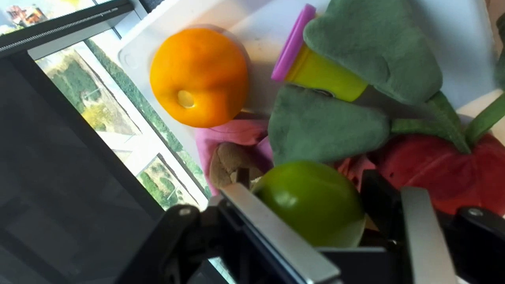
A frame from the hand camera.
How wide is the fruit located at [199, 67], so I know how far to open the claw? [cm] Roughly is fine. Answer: Just about 7 cm.
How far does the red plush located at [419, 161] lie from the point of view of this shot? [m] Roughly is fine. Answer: 0.17 m from the camera.
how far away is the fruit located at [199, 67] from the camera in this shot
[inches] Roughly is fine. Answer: 8 in, roughly.
